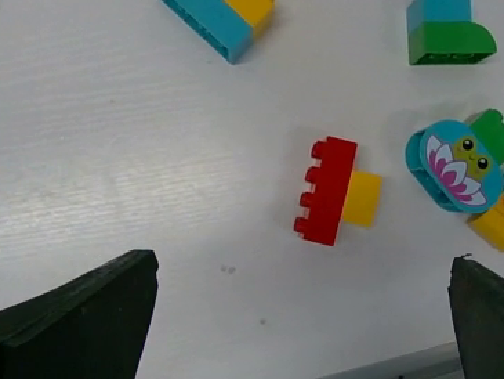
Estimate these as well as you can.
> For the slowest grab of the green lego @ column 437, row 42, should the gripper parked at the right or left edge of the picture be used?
left
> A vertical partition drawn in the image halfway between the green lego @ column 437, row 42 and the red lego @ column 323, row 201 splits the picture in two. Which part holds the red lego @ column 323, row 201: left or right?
left
